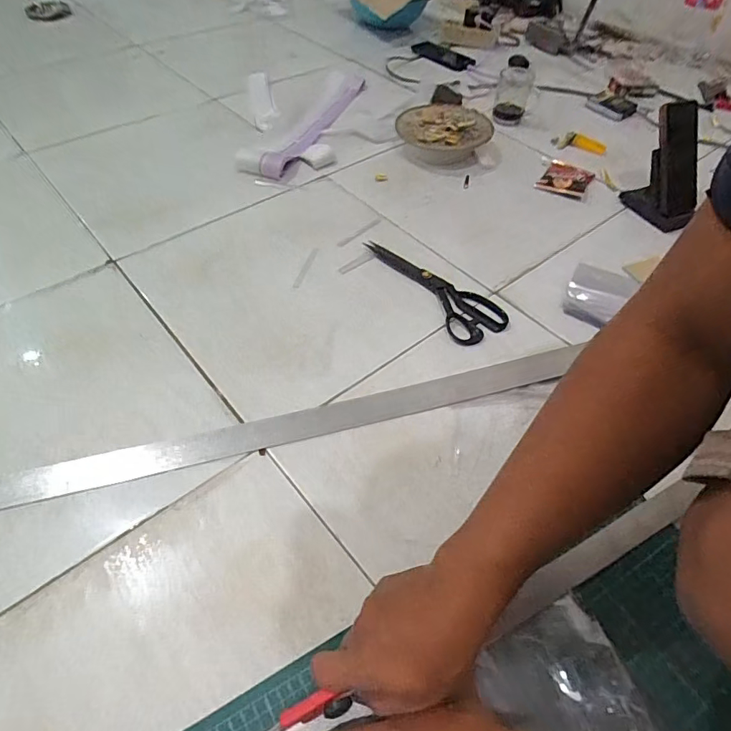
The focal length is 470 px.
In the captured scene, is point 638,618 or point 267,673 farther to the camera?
point 638,618

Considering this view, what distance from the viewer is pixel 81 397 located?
521 millimetres

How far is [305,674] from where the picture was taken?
0.372m

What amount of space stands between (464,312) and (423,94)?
660 millimetres

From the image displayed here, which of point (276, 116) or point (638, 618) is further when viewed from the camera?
point (276, 116)

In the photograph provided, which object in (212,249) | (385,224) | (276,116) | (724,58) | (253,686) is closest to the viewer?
(253,686)

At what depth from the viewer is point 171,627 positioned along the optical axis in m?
0.390

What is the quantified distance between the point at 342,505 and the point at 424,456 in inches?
4.22

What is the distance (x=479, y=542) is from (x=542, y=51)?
145.4 centimetres

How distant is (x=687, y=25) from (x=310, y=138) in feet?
3.840

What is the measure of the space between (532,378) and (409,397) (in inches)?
6.04

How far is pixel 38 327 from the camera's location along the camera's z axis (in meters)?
0.584

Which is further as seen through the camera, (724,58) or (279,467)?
(724,58)

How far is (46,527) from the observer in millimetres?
432

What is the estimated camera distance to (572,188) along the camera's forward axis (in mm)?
856

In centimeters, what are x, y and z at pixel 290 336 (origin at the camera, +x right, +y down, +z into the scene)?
(-9.9, -3.8, 61.0)

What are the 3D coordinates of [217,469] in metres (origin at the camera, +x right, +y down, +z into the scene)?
(-0.157, 0.110, 0.485)

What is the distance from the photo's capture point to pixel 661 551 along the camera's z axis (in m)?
0.449

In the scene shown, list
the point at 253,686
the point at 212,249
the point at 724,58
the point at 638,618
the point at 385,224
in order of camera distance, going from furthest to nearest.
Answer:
the point at 724,58
the point at 385,224
the point at 212,249
the point at 638,618
the point at 253,686

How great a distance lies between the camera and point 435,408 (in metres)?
0.548

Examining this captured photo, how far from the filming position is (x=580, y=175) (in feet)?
2.853

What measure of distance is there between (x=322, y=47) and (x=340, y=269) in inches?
33.62

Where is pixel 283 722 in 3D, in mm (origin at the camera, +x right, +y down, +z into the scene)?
(-60, 262, 332)
